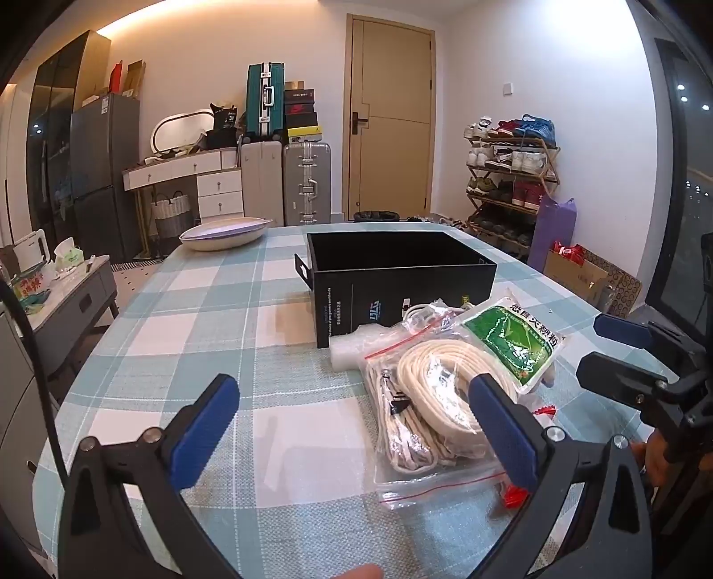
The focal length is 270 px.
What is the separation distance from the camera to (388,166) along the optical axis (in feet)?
7.933

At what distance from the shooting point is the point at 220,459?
0.134 m

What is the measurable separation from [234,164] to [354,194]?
3.856 ft

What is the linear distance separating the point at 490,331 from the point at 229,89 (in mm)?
2594

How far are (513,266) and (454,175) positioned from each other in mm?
2208

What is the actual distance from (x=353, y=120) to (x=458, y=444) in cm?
260.0

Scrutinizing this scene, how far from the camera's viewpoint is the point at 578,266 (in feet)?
3.129

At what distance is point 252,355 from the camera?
227 mm

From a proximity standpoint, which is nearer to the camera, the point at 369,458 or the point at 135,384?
the point at 369,458

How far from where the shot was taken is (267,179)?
1763 millimetres

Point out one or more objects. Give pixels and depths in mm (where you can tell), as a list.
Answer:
- low side table (71, 290)
- shoe rack (513, 178)
- table stand suitcases (308, 183): 1837 mm
- white oval dish (225, 232)
- open black box (397, 272): 224 mm

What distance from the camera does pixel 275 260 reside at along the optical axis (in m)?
0.434

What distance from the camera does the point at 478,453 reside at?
4.87 inches

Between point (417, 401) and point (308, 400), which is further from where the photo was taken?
point (308, 400)

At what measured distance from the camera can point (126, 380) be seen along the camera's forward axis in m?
0.174

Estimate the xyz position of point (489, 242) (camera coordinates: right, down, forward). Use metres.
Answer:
(0.958, -0.384, 1.769)

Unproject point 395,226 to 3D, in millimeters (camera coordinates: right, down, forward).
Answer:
(101, -175, 665)

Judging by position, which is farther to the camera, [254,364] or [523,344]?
[254,364]
